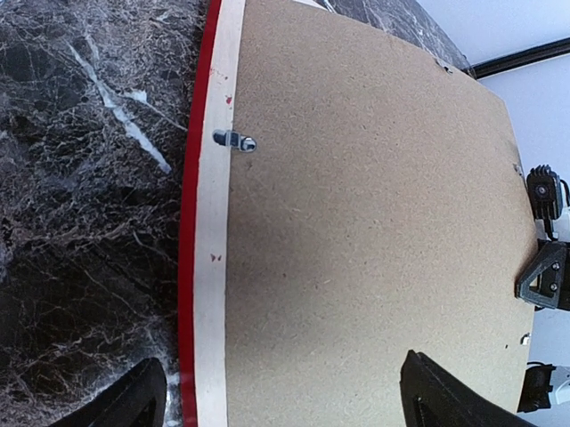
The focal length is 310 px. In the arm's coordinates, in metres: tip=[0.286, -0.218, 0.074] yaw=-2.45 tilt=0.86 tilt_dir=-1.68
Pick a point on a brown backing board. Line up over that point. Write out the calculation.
Brown backing board: at (383, 239)
Going straight down, the gripper lands at: (229, 351)
Gap right in the image ≈ 0.084 m
Gap up in the image ≈ 0.048 m
Image right, in the arm's axes = (cos(yaw), sin(yaw)) = (cos(-2.45), sin(-2.45)) = (-0.770, -0.638)
Image up, in the arm's axes = (-sin(yaw), cos(yaw)) = (0.638, -0.770)
Move = gap right · image right + gap up · image up = 0.084 · (-0.770, -0.638) + 0.048 · (0.638, -0.770) = (-0.034, -0.091) m
Goal = tip + move = (0.286, -0.218) + (-0.034, -0.091) = (0.252, -0.309) m
Length of the move = √((-0.034)² + (-0.091)²) = 0.097 m
Already lined up (within 0.02 m)? 0.097 ≥ 0.02, so no
